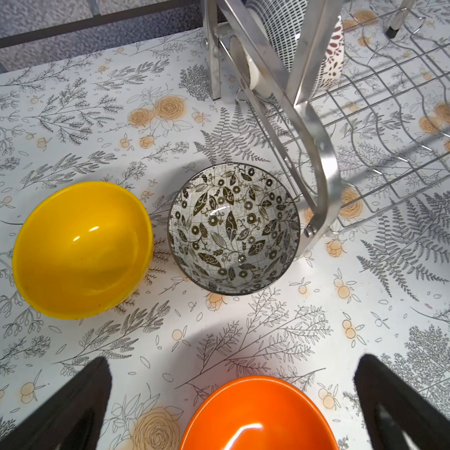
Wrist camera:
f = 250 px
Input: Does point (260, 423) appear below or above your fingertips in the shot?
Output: below
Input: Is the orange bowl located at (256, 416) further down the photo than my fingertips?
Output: yes
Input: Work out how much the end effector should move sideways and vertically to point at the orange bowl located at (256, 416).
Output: right: 2.1 cm / down: 14.4 cm
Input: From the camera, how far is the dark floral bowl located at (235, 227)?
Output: approx. 27.5 cm
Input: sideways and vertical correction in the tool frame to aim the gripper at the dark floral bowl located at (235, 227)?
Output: right: 0.5 cm / down: 4.0 cm
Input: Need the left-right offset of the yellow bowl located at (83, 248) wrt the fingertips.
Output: left: 14.7 cm
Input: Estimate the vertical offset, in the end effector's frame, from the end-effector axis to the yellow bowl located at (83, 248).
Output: down: 4.6 cm
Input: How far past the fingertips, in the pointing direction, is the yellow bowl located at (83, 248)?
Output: approx. 15.1 cm
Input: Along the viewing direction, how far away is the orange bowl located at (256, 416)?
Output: approx. 21.3 cm
